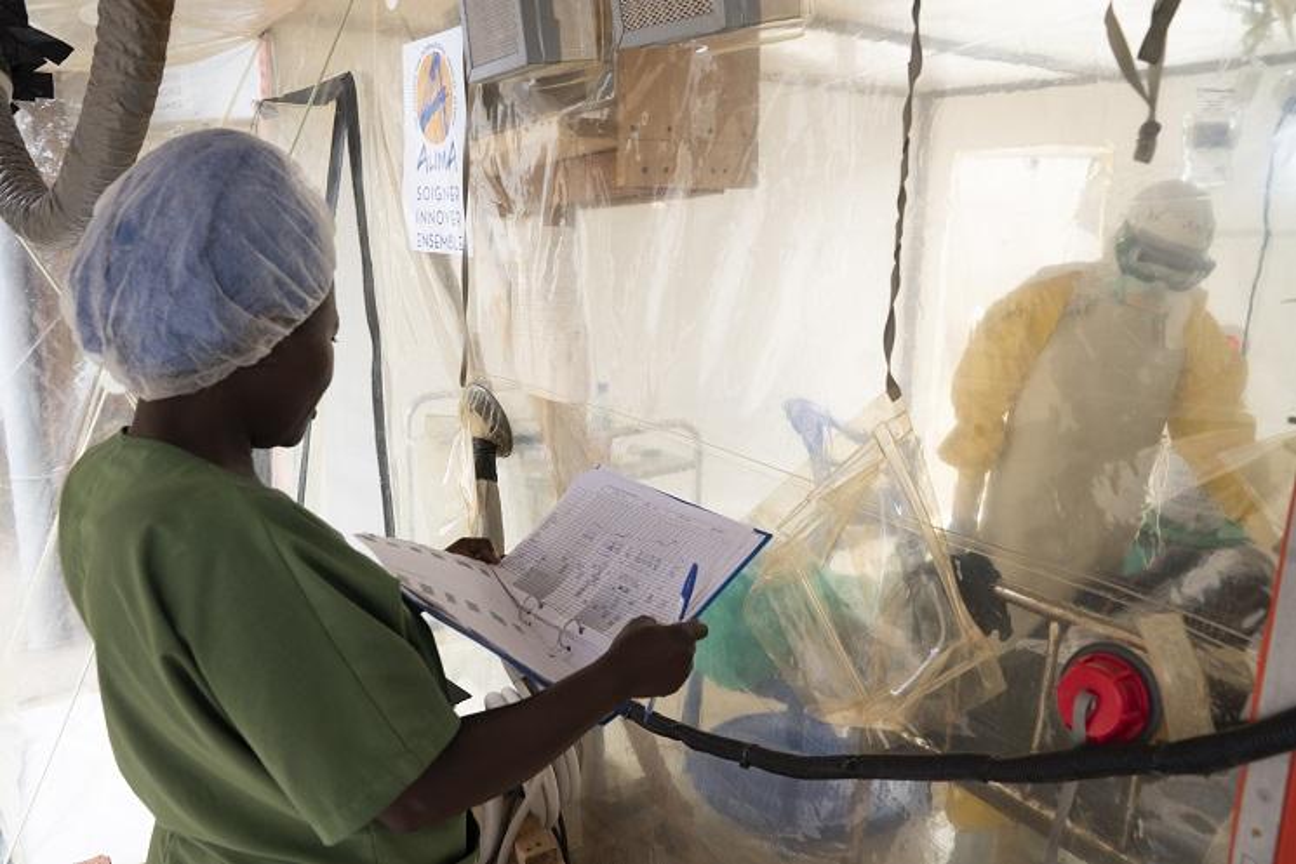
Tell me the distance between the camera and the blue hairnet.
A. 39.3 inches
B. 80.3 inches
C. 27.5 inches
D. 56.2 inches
A. 39.3 inches
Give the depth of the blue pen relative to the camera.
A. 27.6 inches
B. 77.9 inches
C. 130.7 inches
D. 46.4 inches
D. 46.4 inches
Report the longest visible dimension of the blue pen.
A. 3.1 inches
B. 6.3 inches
B. 6.3 inches
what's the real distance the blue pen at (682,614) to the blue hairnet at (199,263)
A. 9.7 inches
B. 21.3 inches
B. 21.3 inches
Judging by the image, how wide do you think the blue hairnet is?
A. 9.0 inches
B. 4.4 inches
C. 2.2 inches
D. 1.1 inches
A. 9.0 inches
